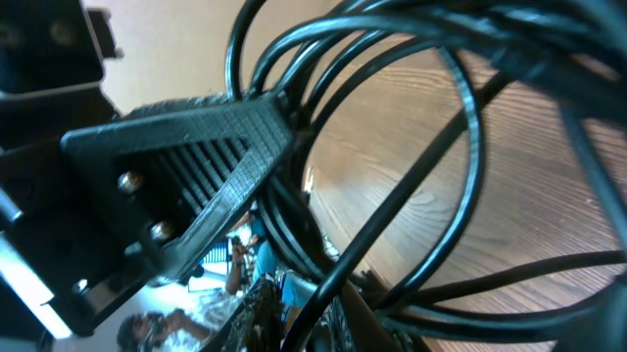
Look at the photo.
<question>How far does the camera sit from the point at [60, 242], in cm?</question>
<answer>I'd say 10.7 cm.</answer>
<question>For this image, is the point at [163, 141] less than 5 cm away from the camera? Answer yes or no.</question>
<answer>No.</answer>
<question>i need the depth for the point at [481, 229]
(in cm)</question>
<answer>Depth: 35.2 cm.</answer>
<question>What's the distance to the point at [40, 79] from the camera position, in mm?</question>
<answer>116 mm.</answer>
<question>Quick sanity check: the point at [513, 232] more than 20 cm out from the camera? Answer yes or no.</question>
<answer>Yes.</answer>
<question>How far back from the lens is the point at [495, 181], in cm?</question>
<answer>It's about 33.5 cm away.</answer>
